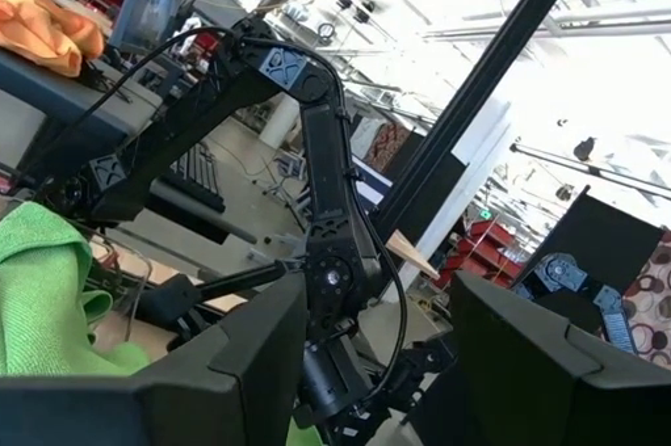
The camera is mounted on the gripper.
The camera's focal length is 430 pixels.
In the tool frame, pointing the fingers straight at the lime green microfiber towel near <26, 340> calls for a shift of 0.220 metres to the left and 0.120 metres down.
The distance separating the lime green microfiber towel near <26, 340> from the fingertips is 0.286 metres.
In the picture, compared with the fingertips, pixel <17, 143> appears higher.
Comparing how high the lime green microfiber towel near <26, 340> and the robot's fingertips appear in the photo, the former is lower.
